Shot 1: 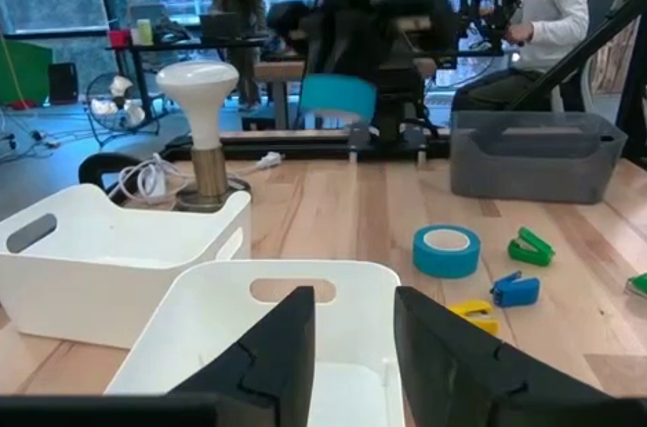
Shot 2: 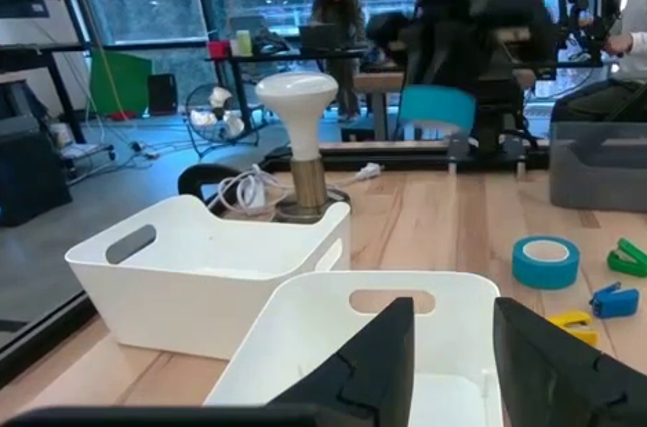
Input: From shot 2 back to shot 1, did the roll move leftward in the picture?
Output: yes
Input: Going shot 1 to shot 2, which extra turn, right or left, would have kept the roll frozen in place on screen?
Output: right
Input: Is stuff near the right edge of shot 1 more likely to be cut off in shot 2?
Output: yes
